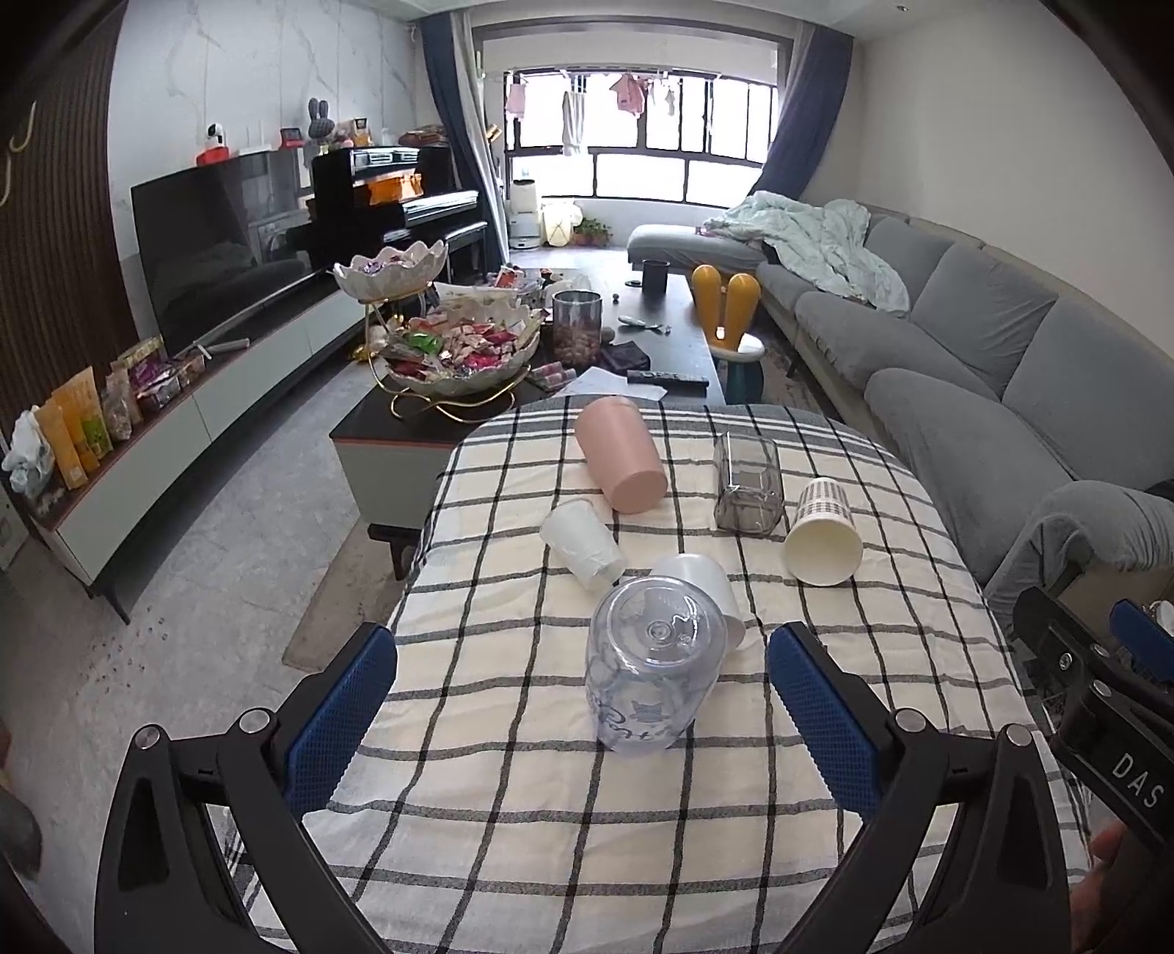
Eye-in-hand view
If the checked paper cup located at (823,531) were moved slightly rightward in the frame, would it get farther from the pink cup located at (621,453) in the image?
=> Yes
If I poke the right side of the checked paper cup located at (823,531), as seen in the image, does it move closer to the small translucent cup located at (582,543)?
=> Yes
